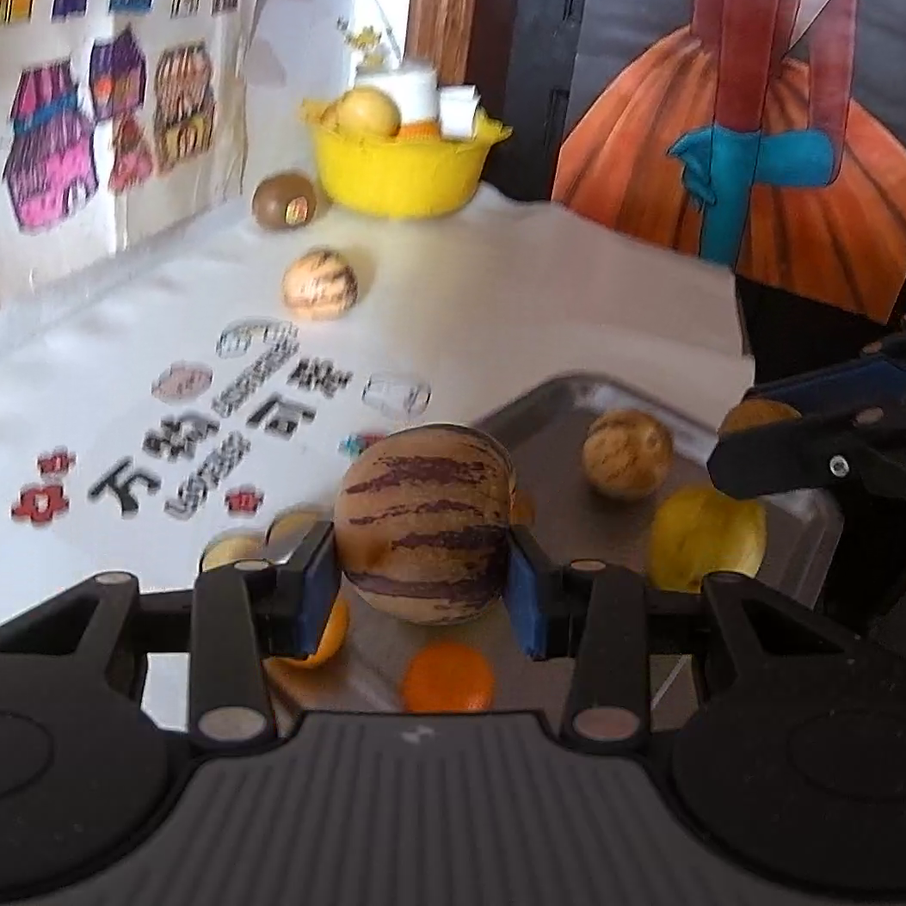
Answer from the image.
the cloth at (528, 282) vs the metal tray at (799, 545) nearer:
metal tray
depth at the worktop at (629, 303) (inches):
21
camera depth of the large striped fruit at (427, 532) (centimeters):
13
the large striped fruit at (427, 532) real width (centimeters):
4
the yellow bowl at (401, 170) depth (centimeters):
57
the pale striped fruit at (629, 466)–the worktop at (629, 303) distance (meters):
0.27
